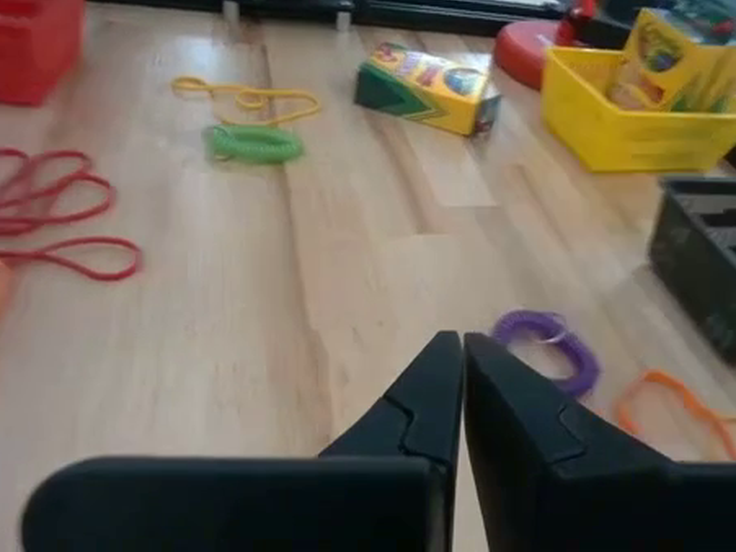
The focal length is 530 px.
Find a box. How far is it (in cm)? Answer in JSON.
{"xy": [416, 87], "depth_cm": 40.3}
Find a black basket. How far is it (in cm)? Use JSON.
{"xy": [728, 218], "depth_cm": 33.7}
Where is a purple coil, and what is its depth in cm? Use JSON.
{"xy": [540, 322], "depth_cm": 26.8}
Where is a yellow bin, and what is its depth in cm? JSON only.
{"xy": [624, 141], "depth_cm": 38.6}
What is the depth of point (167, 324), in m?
0.23
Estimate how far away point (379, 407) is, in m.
0.07
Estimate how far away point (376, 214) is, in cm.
32.1
